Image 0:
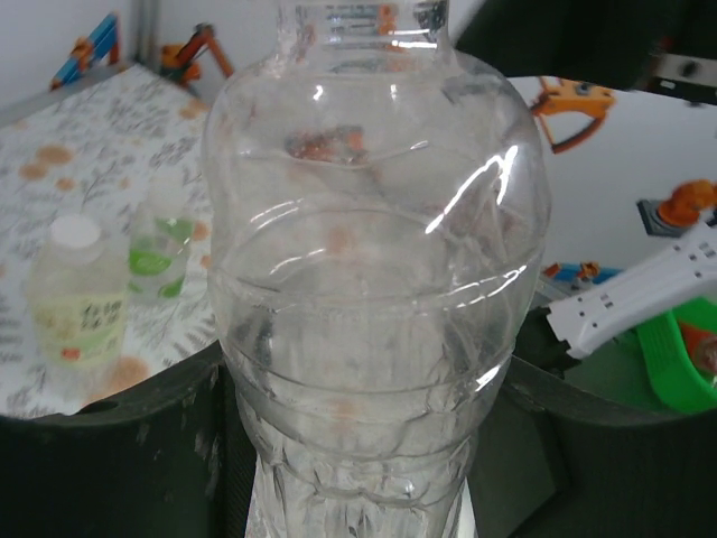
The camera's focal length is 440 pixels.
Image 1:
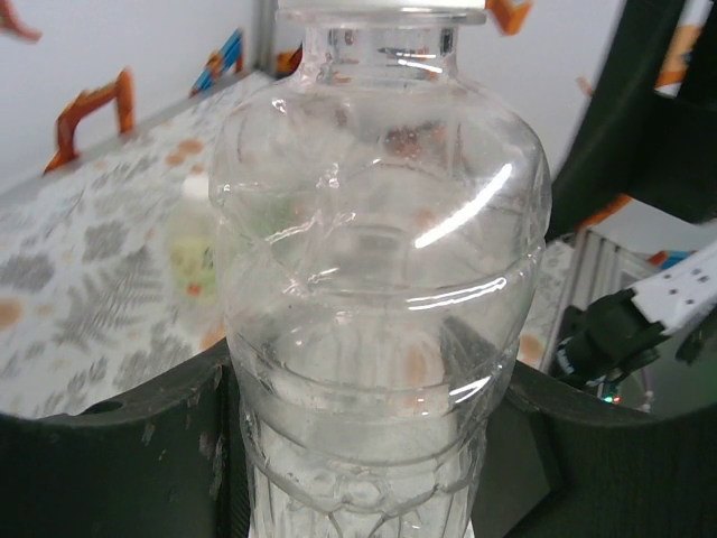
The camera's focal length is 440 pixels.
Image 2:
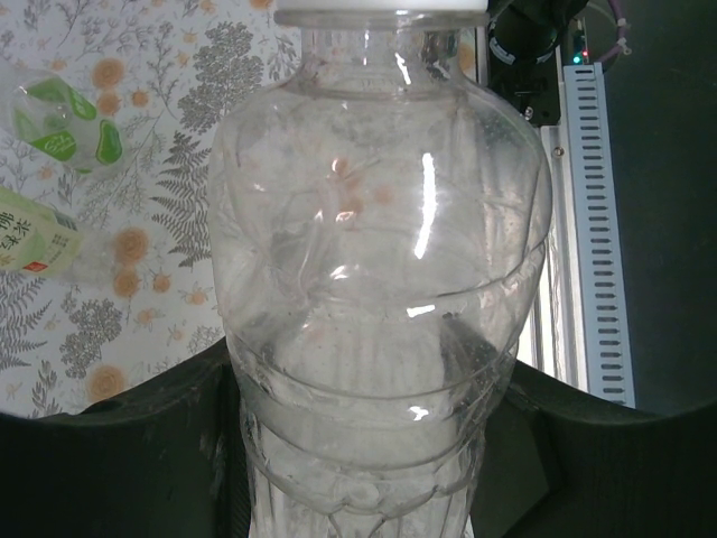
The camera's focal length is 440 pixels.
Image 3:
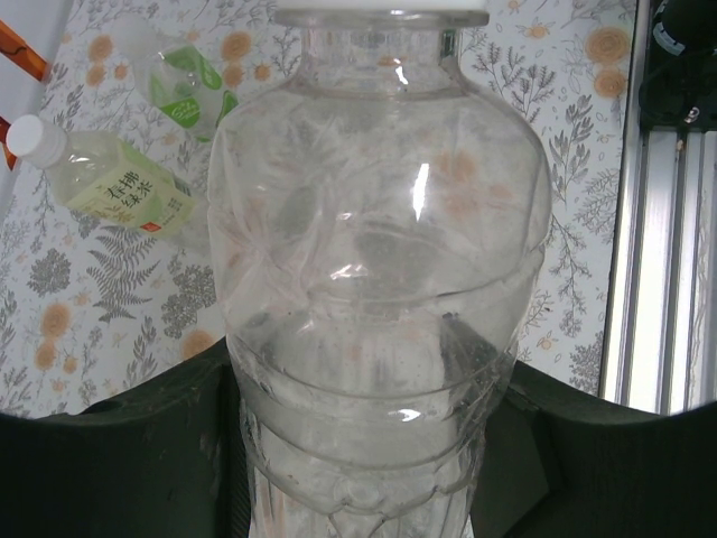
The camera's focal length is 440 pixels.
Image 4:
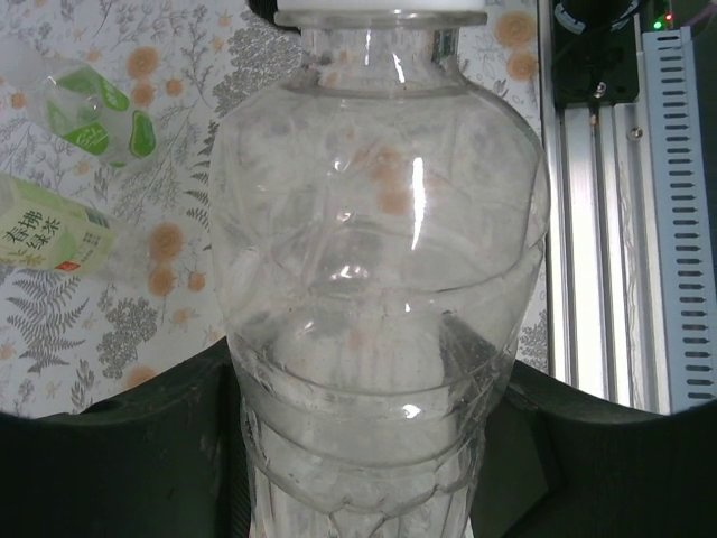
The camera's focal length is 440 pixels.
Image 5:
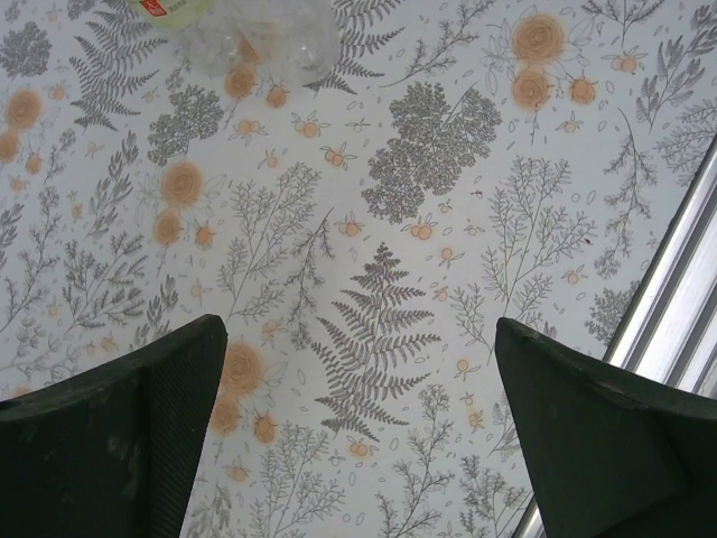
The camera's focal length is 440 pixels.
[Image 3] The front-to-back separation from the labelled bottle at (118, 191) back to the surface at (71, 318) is seventeen centimetres.
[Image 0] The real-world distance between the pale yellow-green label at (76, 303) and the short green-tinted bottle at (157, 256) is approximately thirteen centimetres.
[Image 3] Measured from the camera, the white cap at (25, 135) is twenty-eight centimetres away.
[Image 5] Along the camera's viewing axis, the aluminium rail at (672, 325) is thirty-two centimetres out.
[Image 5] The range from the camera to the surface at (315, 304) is thirty-seven centimetres.
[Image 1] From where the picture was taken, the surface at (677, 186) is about nineteen centimetres away.
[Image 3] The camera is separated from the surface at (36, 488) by four centimetres.
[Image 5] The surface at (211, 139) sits forty centimetres from the camera.
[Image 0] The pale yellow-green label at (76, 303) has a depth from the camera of thirty centimetres.
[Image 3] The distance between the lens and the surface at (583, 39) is forty-three centimetres.
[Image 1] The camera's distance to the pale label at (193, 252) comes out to forty centimetres.
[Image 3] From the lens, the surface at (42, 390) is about fifty centimetres away.
